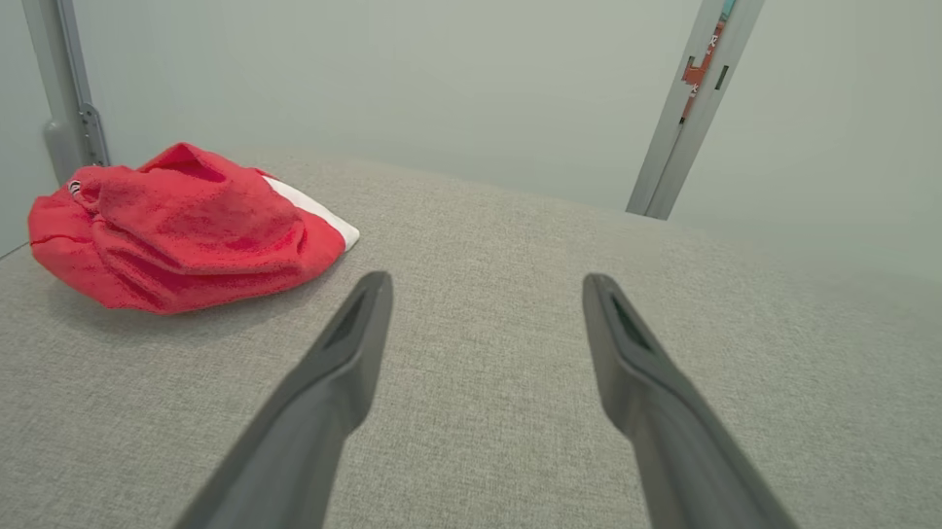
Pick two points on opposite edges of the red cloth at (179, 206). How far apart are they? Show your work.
Actual span ≈ 8.8 cm
Endpoints: (167, 148), (201, 307)
Span in the image = √((201 − 167)² + (307 − 148)²) = 163 px
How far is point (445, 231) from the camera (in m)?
0.381
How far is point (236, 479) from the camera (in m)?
0.060
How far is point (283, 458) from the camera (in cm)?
6.4
